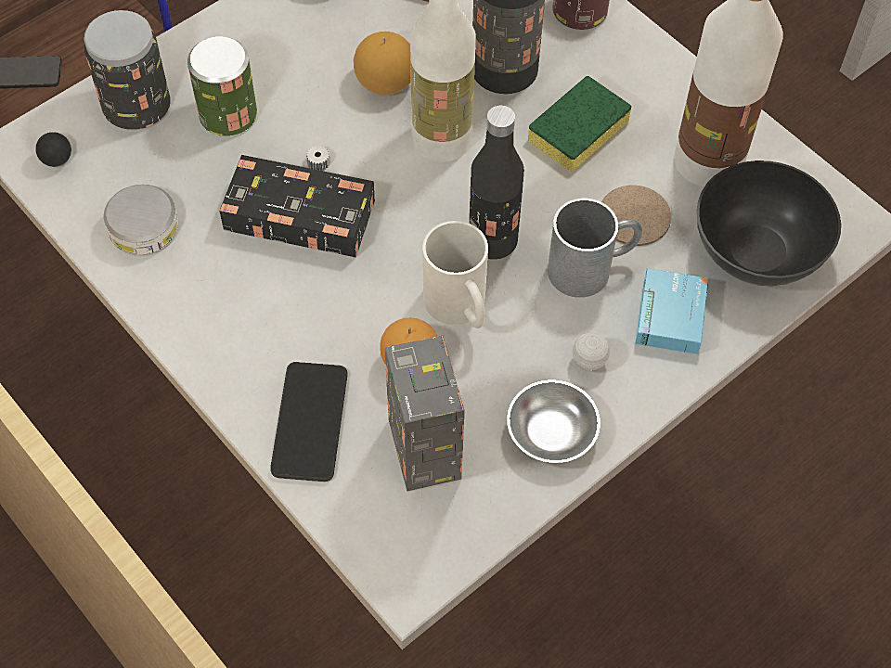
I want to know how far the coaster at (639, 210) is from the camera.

5.8 ft

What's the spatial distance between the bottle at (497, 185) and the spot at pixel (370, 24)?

1.4 ft

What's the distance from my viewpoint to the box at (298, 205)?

5.6 ft

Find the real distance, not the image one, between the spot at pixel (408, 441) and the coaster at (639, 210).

1.6 ft

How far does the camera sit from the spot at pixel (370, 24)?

6.3 ft

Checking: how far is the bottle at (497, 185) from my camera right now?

5.3 ft

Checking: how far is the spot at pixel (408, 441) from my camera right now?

4.8 ft

